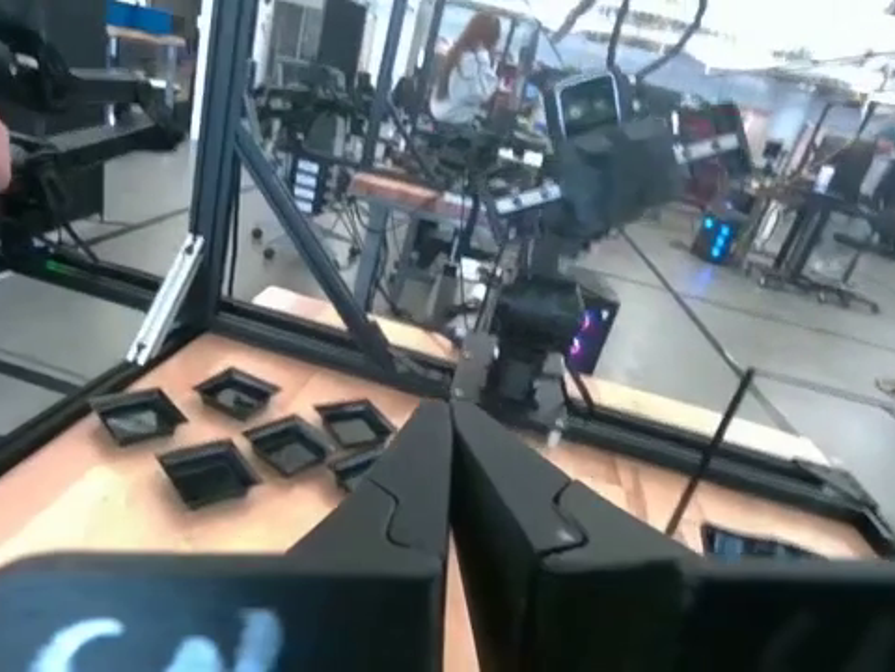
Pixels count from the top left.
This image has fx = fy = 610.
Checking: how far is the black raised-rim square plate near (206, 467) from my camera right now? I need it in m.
About 0.455m.

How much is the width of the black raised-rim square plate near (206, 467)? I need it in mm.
Close to 57mm.

